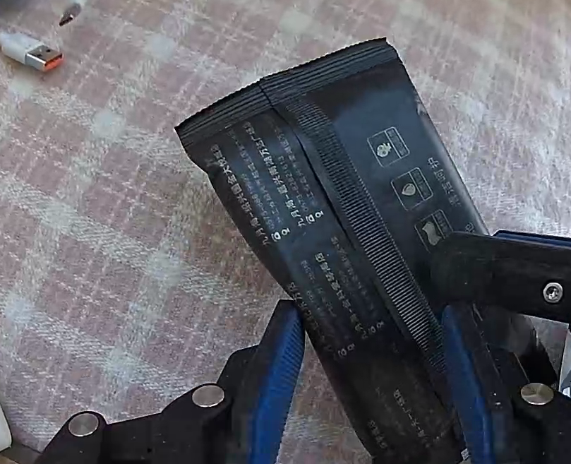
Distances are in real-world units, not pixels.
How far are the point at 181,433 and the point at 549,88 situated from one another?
0.786ft

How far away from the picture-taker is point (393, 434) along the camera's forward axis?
12.4 centimetres

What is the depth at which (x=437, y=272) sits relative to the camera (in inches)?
4.60

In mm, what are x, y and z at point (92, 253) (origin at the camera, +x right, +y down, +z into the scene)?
(-72, 9, 148)

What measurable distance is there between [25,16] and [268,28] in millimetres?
116

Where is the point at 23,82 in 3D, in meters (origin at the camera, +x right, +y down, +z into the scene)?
(-0.114, -0.057, 0.151)

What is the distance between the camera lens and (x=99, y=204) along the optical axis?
15.2 cm

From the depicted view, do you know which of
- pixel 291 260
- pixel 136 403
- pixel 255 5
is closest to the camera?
pixel 291 260

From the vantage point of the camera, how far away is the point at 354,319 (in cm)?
12.1

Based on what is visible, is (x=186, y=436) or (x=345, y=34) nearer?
(x=186, y=436)

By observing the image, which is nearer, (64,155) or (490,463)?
(490,463)

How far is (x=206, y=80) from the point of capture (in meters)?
0.166

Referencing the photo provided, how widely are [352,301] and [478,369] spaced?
4.6 cm

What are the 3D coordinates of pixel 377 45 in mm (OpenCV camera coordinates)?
(28, -61, 130)

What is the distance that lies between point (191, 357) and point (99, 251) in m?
0.050

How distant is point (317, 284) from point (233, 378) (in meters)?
0.040

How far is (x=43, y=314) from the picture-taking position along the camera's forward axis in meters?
0.141

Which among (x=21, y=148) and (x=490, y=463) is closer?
(x=490, y=463)

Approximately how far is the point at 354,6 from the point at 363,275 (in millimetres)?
134

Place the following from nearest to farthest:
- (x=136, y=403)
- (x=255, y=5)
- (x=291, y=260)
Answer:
(x=291, y=260) < (x=136, y=403) < (x=255, y=5)

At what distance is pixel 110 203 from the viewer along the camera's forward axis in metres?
0.152

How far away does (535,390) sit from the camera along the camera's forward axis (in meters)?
0.071

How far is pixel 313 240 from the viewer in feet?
0.400
